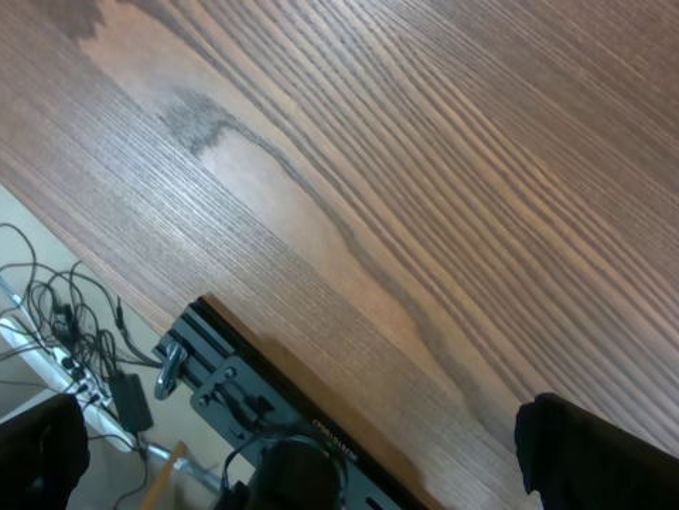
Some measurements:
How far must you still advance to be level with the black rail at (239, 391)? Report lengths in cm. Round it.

approx. 20 cm

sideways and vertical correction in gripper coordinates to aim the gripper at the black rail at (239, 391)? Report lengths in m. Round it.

left by 0.05 m; down by 0.17 m

